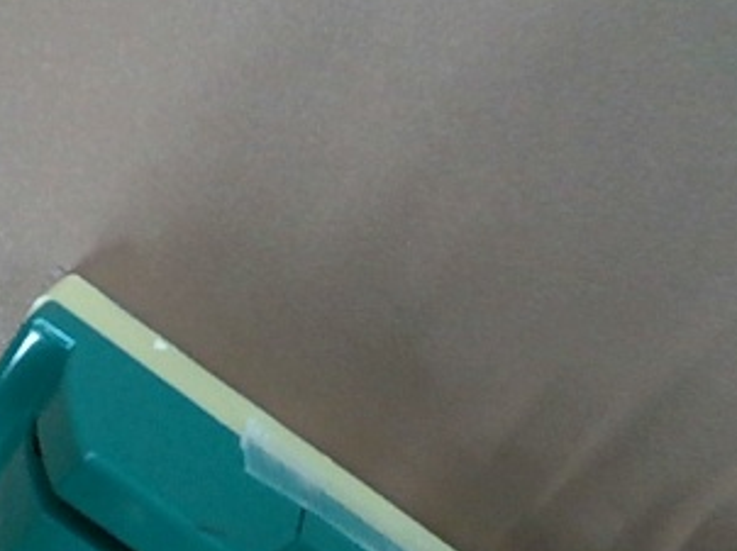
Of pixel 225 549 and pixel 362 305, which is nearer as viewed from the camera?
pixel 225 549

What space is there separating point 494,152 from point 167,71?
54 millimetres

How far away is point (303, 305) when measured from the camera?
162 millimetres

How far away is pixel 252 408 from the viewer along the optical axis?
161 mm

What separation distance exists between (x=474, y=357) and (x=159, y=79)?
70mm

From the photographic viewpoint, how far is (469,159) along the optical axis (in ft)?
0.516

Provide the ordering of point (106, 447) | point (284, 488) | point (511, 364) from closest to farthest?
point (106, 447) < point (284, 488) < point (511, 364)

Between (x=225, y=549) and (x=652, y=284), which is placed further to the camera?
(x=652, y=284)

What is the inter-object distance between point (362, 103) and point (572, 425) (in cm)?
6.6

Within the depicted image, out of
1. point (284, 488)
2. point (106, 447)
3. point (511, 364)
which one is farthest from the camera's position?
point (511, 364)

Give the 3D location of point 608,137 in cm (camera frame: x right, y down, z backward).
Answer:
(3.7, -2.2, -15.7)

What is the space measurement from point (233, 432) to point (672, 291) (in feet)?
0.249

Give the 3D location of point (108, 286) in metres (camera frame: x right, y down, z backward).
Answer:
(-0.045, 0.002, -0.161)

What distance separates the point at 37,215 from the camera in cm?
15.8

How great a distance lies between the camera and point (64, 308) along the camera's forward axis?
0.146 m

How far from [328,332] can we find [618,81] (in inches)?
2.41

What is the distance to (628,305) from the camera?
163 mm

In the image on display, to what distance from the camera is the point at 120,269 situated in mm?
160

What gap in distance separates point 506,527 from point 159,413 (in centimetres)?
6.9

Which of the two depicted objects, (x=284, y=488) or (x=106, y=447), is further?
(x=284, y=488)

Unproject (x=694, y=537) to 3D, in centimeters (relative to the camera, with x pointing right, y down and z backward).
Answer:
(5.7, 4.7, -17.2)

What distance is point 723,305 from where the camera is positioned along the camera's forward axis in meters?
0.163

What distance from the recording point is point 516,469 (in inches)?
6.65
